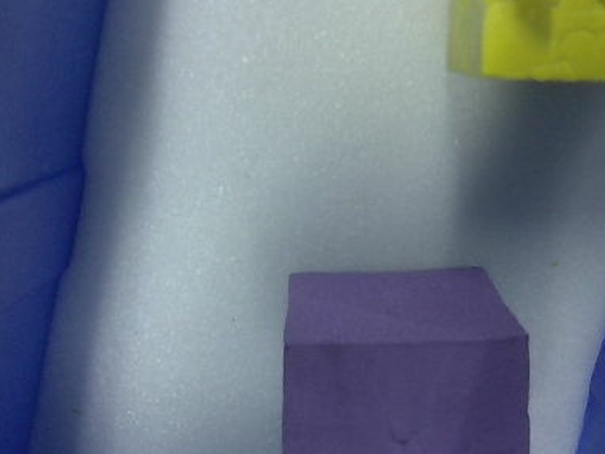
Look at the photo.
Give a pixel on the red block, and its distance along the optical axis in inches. red block not found
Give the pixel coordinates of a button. not found
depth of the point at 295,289 8.3 inches
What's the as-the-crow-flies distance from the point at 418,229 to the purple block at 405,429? 2.8 inches
